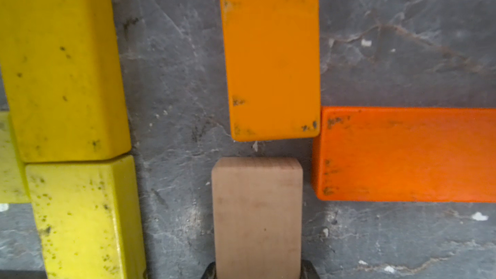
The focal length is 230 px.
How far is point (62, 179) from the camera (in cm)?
7.4
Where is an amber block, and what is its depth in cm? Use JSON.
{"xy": [270, 46], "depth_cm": 6.7}
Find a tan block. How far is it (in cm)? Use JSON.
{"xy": [256, 209], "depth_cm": 7.5}
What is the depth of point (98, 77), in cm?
6.9
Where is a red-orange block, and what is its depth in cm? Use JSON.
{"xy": [447, 154], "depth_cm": 7.2}
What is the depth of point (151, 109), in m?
0.084
